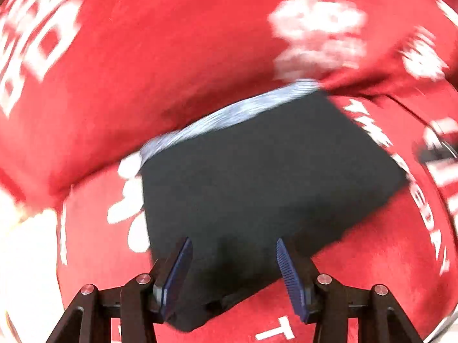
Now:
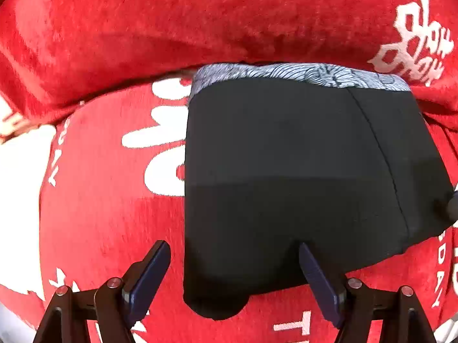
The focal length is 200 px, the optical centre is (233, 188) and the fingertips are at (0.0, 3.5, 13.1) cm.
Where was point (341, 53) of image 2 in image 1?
[246, 86]
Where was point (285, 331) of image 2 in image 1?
[270, 338]
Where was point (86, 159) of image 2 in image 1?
[85, 236]
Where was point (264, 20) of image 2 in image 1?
[173, 91]
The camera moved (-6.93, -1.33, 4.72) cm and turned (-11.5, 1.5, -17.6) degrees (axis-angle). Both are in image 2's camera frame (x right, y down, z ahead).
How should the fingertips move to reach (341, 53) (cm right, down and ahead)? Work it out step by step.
Same point in image 1: (246, 86)
Lens distortion: too large to triangulate
Depth by eye ≈ 18.5 cm
Right of the camera ≈ 13.9 cm
Down from the camera ≈ -17.5 cm
Offset = (right, down, depth) - fingertips = (13.9, -17.5, 18.5) - (0.0, 3.5, 13.1) = (13.9, -21.0, 5.4) cm
Between the fingers? no
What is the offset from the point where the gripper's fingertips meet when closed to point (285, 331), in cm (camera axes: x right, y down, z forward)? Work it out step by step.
Same point in image 1: (270, 338)
Lens distortion: too large to triangulate
Depth by eye ≈ 17.2 cm
Right of the camera ≈ 5.8 cm
Down from the camera ≈ 15.7 cm
Offset = (right, down, depth) - fingertips = (5.8, 15.7, 17.2) - (0.0, 3.5, 13.1) = (5.8, 12.2, 4.1) cm
Between the fingers? no
